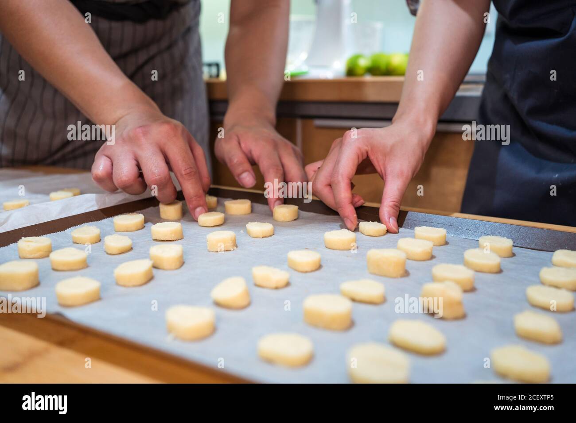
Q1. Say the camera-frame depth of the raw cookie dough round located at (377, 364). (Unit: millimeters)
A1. 445

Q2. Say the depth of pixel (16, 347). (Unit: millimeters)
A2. 476

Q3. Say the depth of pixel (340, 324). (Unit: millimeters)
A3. 484

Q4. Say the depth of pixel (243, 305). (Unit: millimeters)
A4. 507

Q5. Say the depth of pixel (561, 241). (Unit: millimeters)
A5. 608

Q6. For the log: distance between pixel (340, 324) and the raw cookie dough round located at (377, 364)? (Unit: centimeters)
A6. 4.7

